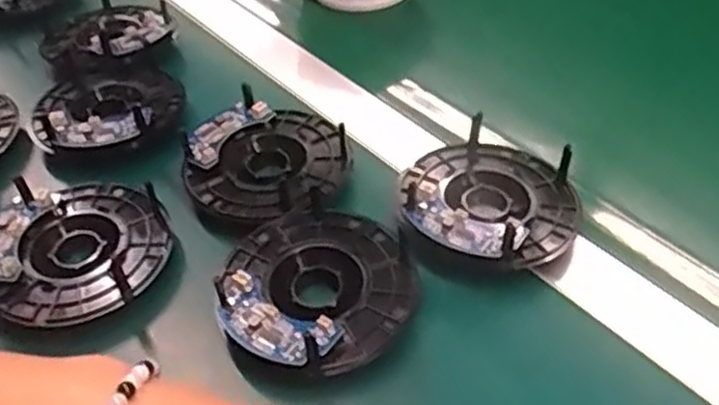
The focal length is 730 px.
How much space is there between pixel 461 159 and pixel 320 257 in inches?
4.67

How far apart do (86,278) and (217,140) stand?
0.118 metres

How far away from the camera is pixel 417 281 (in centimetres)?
37.8

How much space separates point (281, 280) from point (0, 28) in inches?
15.42

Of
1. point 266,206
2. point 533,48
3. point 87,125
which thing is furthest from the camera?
point 533,48

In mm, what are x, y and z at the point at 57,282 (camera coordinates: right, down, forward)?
(-159, 42, 382)

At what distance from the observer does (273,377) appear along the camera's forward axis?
34.3 centimetres

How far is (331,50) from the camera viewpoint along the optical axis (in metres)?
0.690

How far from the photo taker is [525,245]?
38.7 centimetres

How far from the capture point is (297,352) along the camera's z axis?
0.336 meters

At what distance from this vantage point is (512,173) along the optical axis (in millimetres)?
430

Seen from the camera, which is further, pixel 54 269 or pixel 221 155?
pixel 221 155

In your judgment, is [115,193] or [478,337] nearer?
[478,337]

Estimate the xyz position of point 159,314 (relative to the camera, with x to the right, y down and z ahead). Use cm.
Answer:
(-10.7, 6.0, 38.9)

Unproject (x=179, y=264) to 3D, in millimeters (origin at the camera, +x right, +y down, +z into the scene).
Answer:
(-99, 34, 399)

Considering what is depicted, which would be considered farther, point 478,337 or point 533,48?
point 533,48

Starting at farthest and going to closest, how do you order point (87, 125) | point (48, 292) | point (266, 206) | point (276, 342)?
1. point (87, 125)
2. point (266, 206)
3. point (48, 292)
4. point (276, 342)

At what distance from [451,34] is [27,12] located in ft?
2.111

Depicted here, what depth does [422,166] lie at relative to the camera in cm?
43.5

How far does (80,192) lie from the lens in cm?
43.0

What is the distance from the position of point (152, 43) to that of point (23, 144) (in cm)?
11.8

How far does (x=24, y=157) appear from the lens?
1.585ft

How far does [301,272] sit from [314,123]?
12.4 centimetres
